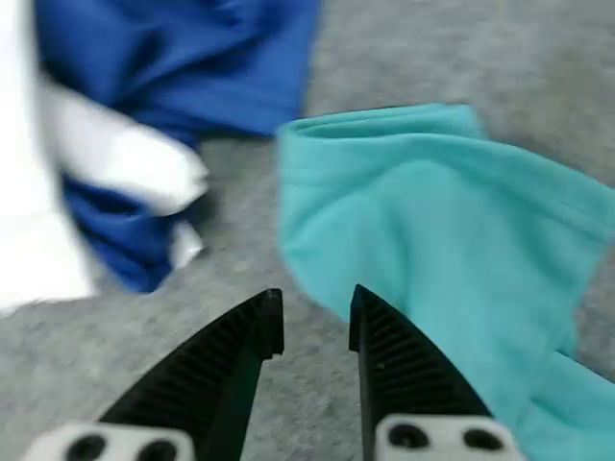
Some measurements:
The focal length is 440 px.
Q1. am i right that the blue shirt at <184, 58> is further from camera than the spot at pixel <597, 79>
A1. No

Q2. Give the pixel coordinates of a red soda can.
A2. I don't see any red soda can in this image.

